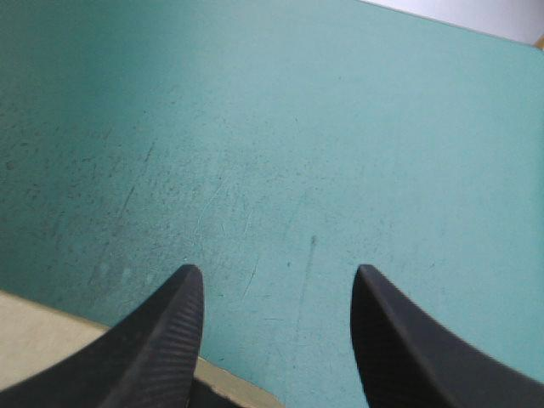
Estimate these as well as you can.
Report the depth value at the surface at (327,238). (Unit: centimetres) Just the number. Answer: 44.5
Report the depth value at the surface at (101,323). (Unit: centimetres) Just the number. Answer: 37.7
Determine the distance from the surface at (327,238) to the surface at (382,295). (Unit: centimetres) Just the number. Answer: 35.0
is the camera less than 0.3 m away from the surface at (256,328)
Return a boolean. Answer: false
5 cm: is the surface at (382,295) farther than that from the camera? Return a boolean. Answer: true
